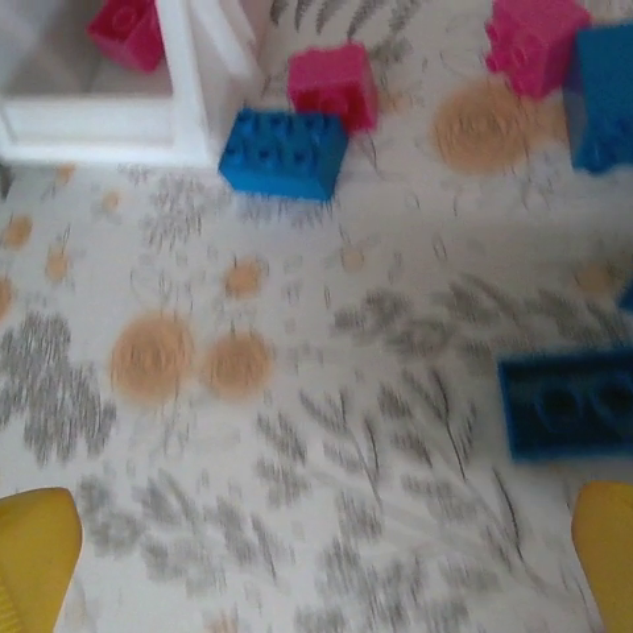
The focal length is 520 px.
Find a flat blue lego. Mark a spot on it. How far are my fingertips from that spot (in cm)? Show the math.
Where the fingertips would meet: at (326, 512), depth ≈ 9.3 cm
Flat blue lego: at (591, 398), depth ≈ 15.3 cm
Forward = object depth - fingertip depth = 15.3 - 9.3 = 6.0 cm
Right of the fingertips ≈ 8.0 cm
Down from the fingertips ≈ -1.1 cm
Total distance = √(forward² + right² + down²) = √(6.0² + 8.0² + (-1.1)²) = 10.1 cm
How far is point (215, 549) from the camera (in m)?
0.192
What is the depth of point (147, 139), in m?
0.215
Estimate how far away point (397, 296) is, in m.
0.202
